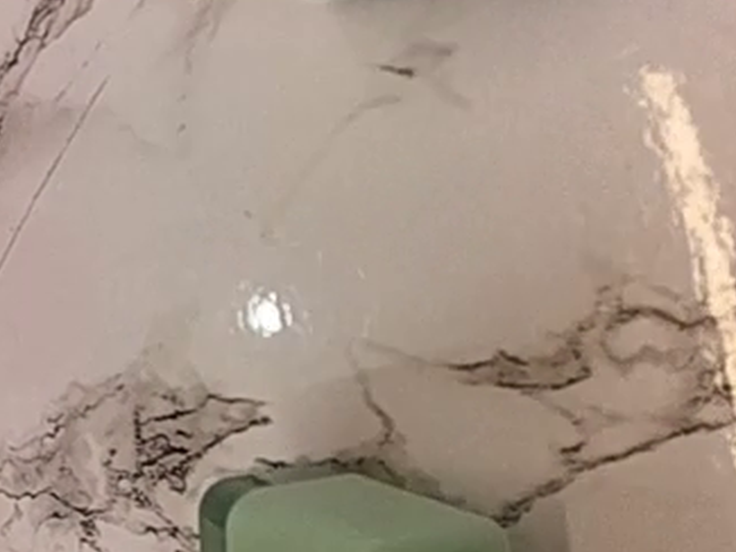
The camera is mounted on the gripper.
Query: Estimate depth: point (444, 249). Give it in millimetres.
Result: Roughly 120 millimetres.
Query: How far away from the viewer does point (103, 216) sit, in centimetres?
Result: Depth: 16.8 centimetres.
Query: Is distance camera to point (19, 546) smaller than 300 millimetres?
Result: Yes
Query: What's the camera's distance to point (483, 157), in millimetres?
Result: 117 millimetres from the camera.
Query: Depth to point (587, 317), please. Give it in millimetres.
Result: 107 millimetres.
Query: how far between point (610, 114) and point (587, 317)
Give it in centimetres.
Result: It comes to 2.9 centimetres.
